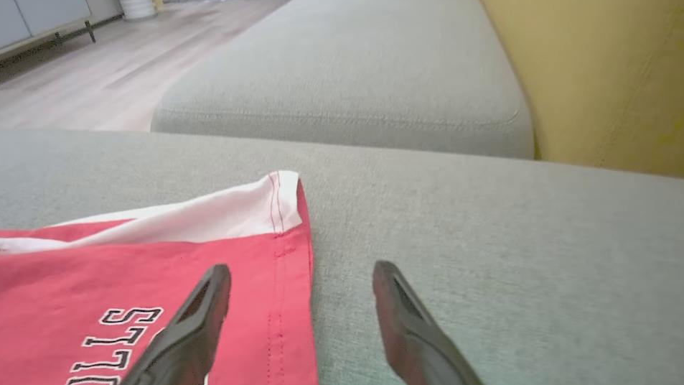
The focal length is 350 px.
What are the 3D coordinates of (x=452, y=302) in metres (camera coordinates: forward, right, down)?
(0.173, 0.053, 0.053)

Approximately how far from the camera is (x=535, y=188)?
27.0 centimetres

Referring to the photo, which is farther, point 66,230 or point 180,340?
point 66,230

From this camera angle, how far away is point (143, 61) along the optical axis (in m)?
1.964

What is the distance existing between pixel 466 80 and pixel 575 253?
36.4cm

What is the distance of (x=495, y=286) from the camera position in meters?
0.183

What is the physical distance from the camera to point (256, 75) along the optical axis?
544 mm

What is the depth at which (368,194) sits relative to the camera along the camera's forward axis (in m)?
0.254

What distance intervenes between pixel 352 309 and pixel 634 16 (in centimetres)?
39.1

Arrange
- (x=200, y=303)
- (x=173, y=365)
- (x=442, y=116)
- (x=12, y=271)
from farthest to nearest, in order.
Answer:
(x=442, y=116), (x=12, y=271), (x=200, y=303), (x=173, y=365)

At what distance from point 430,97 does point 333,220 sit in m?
0.314

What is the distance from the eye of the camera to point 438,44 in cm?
62.1

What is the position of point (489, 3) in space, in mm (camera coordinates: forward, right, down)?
(1072, 388, -499)

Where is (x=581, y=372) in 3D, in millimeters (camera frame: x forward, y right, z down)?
(146, 98, 74)

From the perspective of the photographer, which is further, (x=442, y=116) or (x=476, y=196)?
(x=442, y=116)

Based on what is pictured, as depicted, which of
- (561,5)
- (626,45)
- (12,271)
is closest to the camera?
(12,271)

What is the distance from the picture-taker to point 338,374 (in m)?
0.140

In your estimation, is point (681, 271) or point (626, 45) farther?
point (626, 45)

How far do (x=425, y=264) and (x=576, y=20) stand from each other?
428 mm

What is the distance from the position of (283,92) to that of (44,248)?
0.387 m

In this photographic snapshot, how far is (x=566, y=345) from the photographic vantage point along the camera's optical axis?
0.156 m

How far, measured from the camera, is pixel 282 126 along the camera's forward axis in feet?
1.603

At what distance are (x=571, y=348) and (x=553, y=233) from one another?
8.2 centimetres
